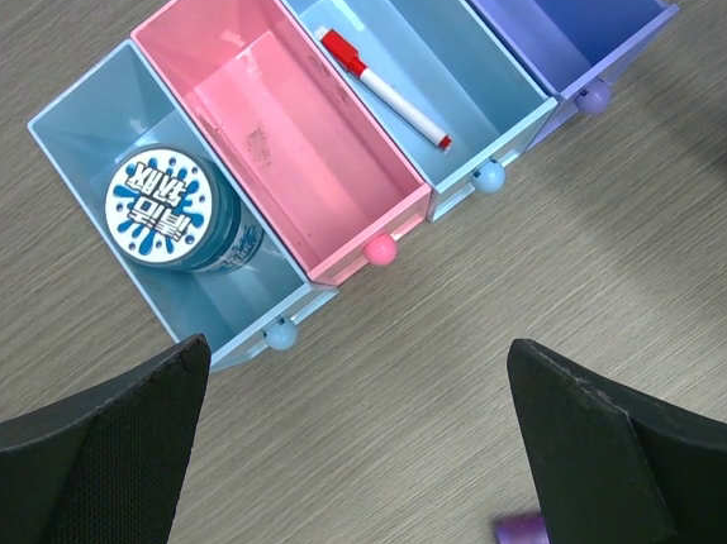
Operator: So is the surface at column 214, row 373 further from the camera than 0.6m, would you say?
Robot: no
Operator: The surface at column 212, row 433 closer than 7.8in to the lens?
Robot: no
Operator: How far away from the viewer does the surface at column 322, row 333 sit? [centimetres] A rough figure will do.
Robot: 32cm
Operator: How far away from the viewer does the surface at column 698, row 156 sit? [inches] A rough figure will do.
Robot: 12in
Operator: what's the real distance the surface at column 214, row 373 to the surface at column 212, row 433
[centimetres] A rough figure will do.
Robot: 4cm
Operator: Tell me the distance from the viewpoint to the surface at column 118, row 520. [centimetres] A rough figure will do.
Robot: 9cm
